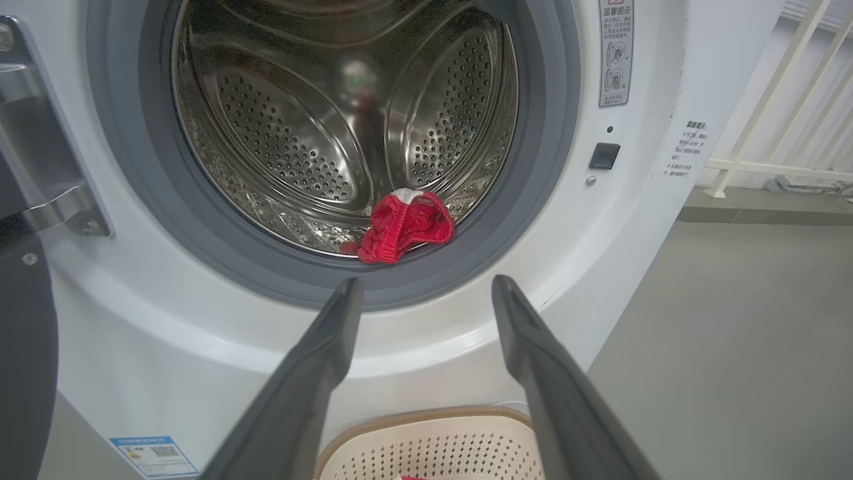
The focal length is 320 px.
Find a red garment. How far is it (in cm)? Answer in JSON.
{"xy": [403, 227], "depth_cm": 35.0}
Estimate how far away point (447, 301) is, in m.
0.337
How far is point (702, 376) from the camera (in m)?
0.681
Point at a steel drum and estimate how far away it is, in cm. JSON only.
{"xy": [300, 133], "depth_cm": 55.3}
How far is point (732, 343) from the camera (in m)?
0.770
